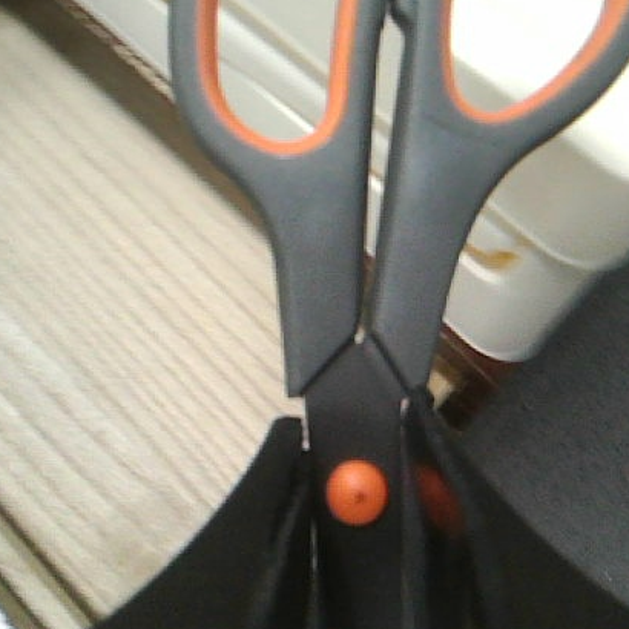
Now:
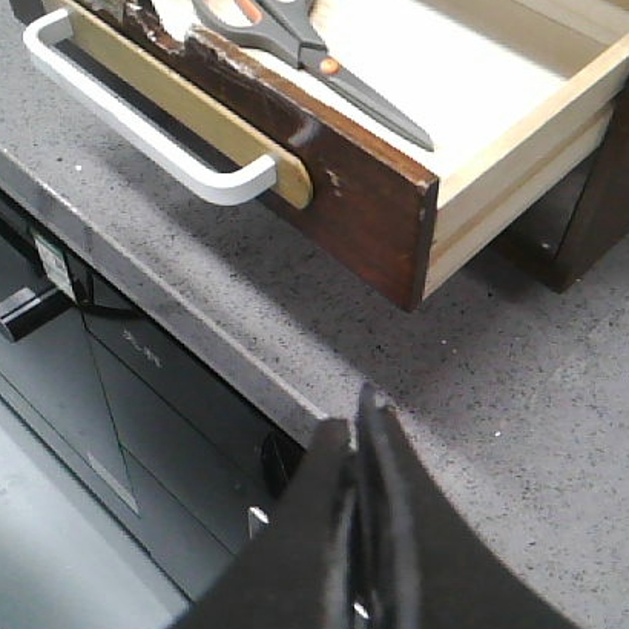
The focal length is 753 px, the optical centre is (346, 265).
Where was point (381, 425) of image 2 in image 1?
on the gripper
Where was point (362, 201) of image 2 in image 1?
out of view
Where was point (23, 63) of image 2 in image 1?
out of view
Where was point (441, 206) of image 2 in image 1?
out of view
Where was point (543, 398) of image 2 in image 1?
out of view
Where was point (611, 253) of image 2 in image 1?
hidden
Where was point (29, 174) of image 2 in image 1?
out of view
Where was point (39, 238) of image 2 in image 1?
out of view
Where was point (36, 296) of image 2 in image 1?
out of view
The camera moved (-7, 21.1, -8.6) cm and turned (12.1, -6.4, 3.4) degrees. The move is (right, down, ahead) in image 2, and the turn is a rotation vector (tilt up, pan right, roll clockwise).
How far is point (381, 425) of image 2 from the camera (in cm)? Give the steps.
Match in image 1: it moves with the camera, so can't triangulate
Depth ~ 10.7 cm
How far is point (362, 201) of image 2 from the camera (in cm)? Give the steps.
Match in image 1: out of view, so can't triangulate
Depth ~ 29.8 cm
